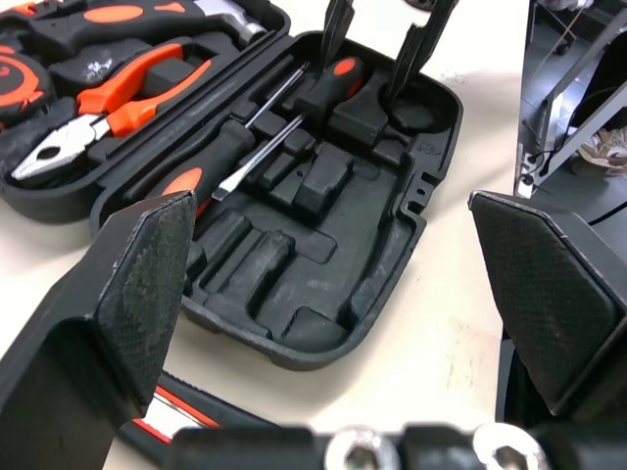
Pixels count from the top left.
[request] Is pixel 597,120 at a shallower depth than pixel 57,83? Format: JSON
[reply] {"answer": false}
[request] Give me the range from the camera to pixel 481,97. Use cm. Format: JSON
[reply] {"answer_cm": 38.3}
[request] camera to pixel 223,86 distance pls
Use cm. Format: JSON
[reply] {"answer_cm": 25.2}
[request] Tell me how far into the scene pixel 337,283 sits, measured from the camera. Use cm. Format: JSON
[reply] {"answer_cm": 20.9}
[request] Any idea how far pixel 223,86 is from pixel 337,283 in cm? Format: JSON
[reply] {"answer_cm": 14.9}
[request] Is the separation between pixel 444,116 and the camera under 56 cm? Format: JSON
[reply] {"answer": true}
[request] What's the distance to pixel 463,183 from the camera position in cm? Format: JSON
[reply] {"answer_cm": 29.7}
